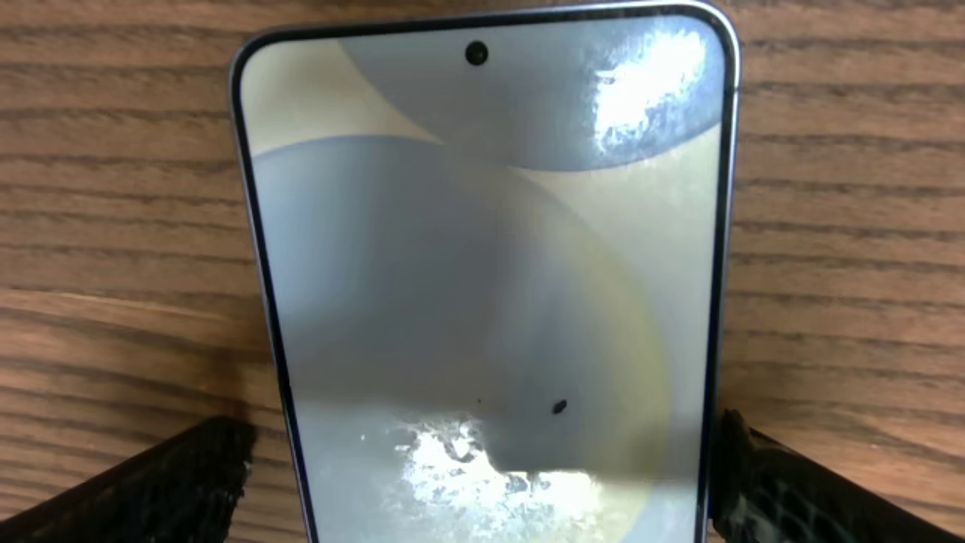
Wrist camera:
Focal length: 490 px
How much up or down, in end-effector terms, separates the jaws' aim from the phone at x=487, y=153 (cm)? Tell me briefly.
5.6 cm up in the wrist view.
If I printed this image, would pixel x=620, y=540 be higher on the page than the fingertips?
No.
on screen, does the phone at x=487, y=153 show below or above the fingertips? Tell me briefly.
The phone at x=487, y=153 appears above the fingertips in the image.
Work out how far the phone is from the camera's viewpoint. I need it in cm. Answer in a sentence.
The camera is 7.2 cm from the phone.
